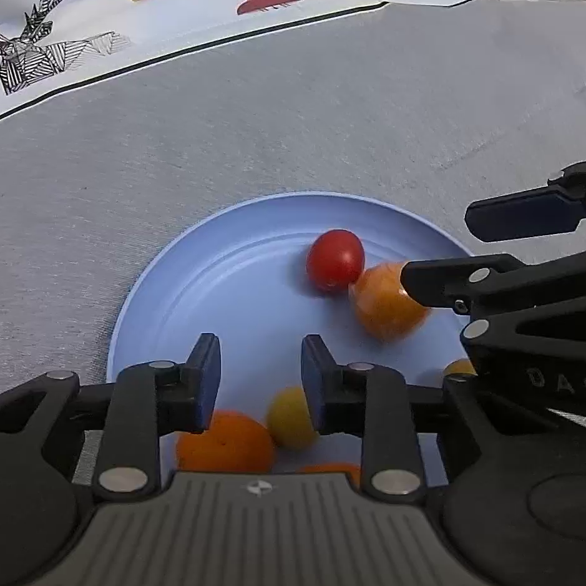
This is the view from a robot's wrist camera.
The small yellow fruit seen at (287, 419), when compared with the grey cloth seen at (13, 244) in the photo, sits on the right.
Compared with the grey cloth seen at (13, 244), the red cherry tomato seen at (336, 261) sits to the right in the photo.
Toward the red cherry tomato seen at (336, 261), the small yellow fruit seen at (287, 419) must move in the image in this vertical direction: up.
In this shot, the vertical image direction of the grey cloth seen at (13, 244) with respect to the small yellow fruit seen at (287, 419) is up.
